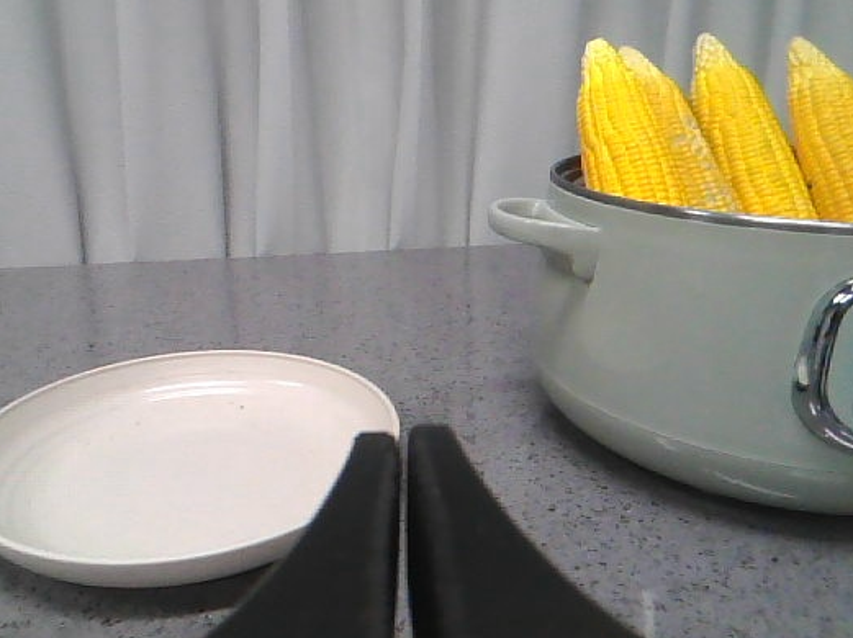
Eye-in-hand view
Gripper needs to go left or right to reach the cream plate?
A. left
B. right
A
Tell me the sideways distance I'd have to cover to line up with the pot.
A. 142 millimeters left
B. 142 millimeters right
B
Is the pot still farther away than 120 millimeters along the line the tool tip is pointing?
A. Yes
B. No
A
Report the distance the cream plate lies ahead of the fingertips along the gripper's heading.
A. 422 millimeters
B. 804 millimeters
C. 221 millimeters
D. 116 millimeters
C
